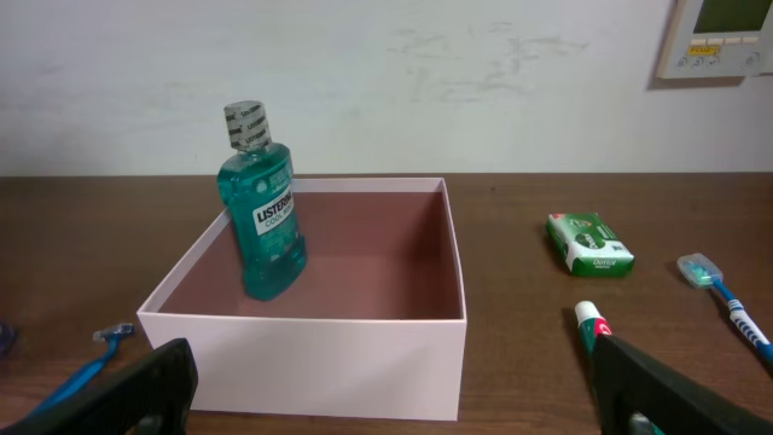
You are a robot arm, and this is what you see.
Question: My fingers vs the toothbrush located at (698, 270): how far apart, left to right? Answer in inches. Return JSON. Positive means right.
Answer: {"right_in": 11.8}

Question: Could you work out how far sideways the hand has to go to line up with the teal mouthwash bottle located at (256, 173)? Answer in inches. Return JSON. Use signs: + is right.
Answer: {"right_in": -4.0}

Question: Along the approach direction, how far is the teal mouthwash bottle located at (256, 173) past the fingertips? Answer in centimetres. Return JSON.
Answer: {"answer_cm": 22.6}

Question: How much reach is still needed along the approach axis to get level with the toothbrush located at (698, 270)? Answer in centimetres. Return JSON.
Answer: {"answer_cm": 24.6}

